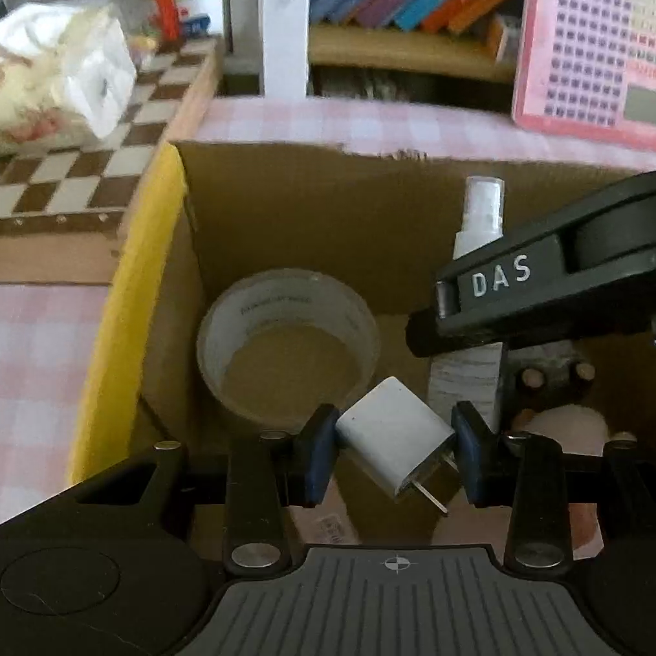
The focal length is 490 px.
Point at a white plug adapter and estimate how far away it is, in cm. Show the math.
Pixel: (395, 437)
Edges: (375, 483), (436, 414)
Apparent size = √((436 - 375)² + (483 - 414)²) = 92 px
True size ≈ 2.5 cm
Distance from the camera = focal length · true size / apparent size = 490 · 2.5 / 92 = 13.3 cm
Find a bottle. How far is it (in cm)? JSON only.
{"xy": [479, 220], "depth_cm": 19.4}
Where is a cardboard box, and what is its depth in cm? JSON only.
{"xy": [334, 213], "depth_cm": 21.3}
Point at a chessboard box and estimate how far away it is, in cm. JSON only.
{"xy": [88, 174], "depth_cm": 25.6}
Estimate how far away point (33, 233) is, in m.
0.224
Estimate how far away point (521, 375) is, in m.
0.214
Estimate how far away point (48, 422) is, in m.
0.206
